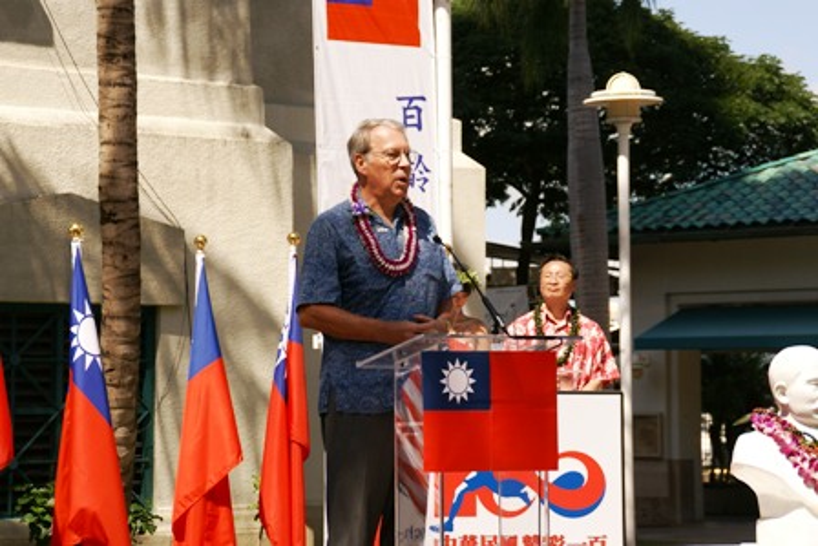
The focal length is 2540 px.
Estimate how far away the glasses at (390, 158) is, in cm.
798.0
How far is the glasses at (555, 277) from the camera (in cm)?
1200.0
